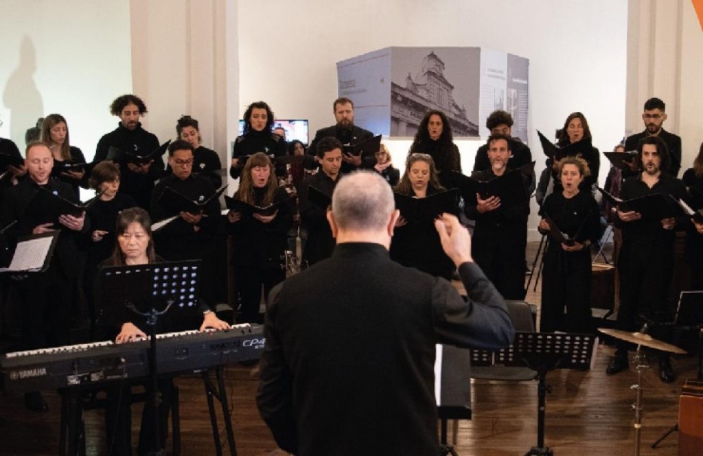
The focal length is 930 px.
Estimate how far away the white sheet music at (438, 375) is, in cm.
324.8
